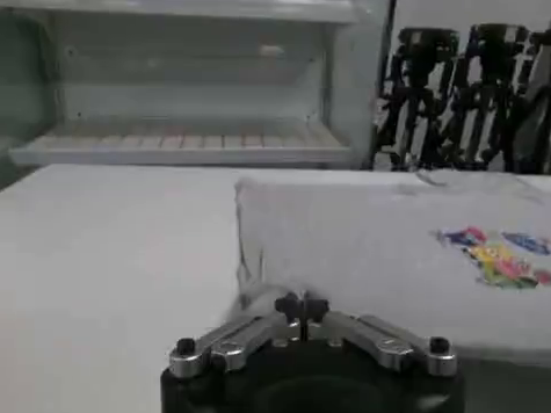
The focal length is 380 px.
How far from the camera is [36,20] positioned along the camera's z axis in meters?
1.16

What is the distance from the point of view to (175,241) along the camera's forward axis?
47.0 centimetres

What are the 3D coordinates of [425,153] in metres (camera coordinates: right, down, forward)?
(0.456, -0.161, 1.164)

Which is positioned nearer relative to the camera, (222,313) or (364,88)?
(222,313)

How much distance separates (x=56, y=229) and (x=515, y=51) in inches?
54.92

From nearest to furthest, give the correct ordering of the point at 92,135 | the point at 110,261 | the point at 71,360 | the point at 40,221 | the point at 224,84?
the point at 71,360, the point at 110,261, the point at 40,221, the point at 92,135, the point at 224,84

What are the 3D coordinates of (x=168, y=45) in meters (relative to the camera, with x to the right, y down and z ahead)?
(-0.354, -0.532, 1.272)

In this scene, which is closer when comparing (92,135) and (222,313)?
(222,313)

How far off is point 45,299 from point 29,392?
0.366 ft

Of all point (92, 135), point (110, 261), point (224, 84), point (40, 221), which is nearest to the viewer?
point (110, 261)

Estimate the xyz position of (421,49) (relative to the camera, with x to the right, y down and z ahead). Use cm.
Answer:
(44.0, -47.3, 115.1)

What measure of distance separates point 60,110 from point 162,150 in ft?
1.70

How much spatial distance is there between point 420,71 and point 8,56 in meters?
1.18

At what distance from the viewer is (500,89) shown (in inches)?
48.38

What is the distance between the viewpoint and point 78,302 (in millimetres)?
358

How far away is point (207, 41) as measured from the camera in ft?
4.20

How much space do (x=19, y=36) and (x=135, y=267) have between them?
1045 mm

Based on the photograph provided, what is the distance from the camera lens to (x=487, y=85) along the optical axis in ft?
4.08

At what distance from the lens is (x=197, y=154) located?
104.8 cm

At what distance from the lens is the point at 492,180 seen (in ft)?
2.27

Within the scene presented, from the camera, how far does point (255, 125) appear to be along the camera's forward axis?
1.32m

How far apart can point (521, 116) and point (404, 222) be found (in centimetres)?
121.9

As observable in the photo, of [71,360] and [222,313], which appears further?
[222,313]
